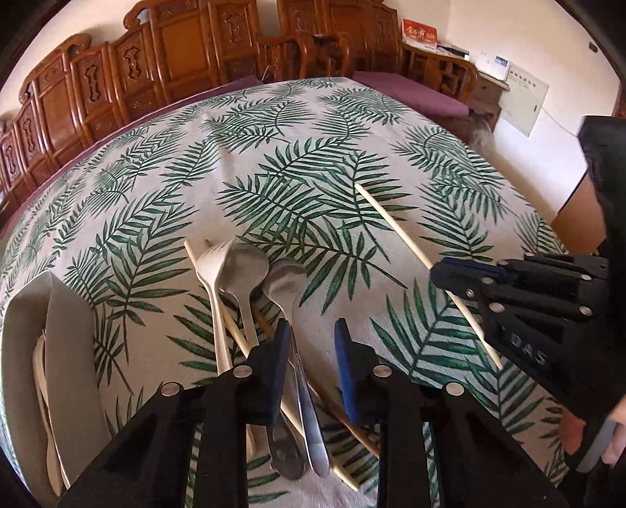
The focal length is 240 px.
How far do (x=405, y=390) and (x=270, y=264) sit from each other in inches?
4.93

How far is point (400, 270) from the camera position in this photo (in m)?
0.167

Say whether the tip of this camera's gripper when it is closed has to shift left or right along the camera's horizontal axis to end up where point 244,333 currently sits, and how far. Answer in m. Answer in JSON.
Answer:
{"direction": "left", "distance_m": 0.042}

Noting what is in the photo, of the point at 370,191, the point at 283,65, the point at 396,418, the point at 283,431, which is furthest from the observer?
the point at 283,65

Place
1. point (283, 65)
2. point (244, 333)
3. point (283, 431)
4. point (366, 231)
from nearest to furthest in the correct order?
point (283, 431), point (244, 333), point (366, 231), point (283, 65)

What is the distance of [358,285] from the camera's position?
16.0cm

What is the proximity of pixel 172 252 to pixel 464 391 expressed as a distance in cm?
20.8

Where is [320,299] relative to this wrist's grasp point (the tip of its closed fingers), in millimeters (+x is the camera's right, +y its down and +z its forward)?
(5, -13, 24)

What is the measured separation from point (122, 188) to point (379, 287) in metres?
0.323

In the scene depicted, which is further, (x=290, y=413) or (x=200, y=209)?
(x=200, y=209)

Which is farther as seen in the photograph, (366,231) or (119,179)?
(119,179)

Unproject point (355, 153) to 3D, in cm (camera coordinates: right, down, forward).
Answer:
(4.9, -12.8, 25.1)

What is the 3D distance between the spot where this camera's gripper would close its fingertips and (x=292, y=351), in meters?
0.019

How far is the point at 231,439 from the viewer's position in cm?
4.8

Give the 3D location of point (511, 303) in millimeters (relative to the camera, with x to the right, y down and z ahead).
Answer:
(98, 19, 88)

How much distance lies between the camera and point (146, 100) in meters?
0.684

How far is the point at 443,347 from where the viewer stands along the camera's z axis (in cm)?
13.5

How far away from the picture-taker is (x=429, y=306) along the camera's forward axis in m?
0.152

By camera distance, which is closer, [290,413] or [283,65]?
[290,413]

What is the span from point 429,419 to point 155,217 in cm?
25.7

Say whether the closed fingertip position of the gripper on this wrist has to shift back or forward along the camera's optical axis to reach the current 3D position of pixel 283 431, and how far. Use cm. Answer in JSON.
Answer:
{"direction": "back", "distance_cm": 2.1}

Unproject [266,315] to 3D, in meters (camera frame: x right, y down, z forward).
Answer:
(-0.029, 0.032, 0.148)

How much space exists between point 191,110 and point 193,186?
292 mm

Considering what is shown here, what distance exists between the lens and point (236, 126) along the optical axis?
298mm

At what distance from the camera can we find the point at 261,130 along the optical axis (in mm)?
284

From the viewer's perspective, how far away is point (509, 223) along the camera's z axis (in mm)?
202

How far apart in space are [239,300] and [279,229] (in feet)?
0.225
